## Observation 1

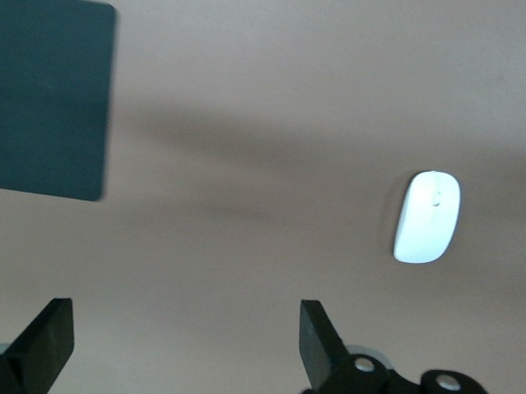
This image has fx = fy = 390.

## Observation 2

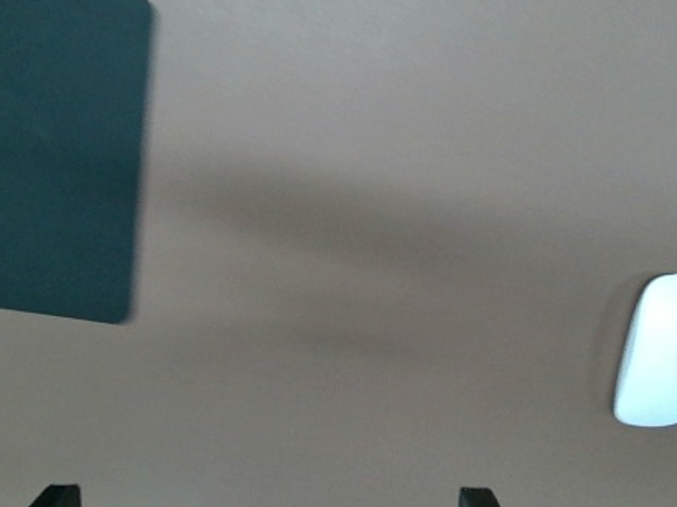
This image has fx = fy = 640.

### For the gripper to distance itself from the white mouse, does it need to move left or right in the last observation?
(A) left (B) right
A

